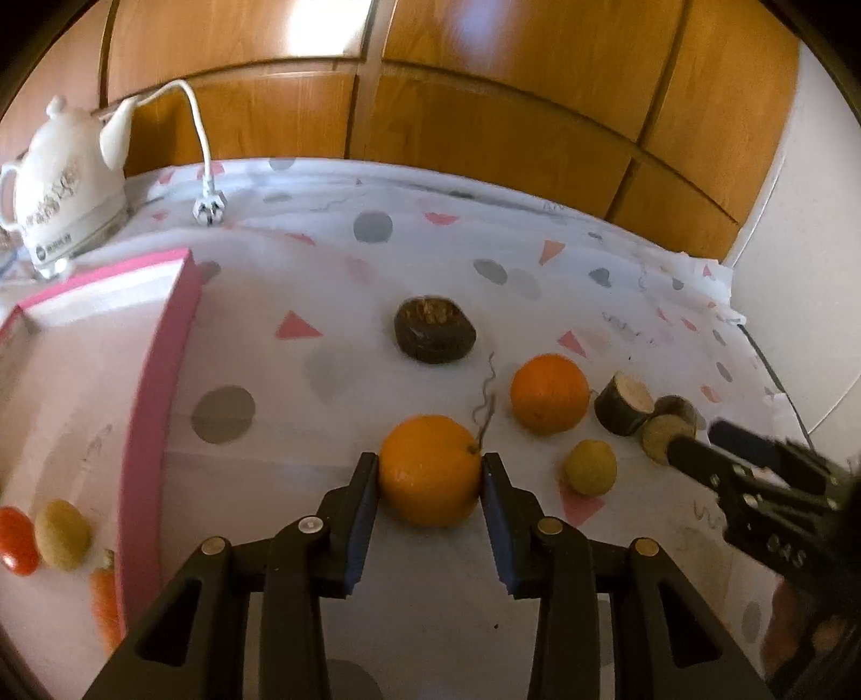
Q1. Is the small yellow-green fruit near (591, 467)'s center x pixel coordinate less than the orange near (431, 470)'s?
A1. No.

Q2. Which way, left or right, should you tell someone standing behind the camera and facing the same way to turn so the small yellow-green fruit near (591, 467) is straight ahead?
A2. Right.

Q3. Were the photo reflected across its horizontal midline, where would the pink-rimmed tray near (162, 377) end up, left or right?
A3. Left.

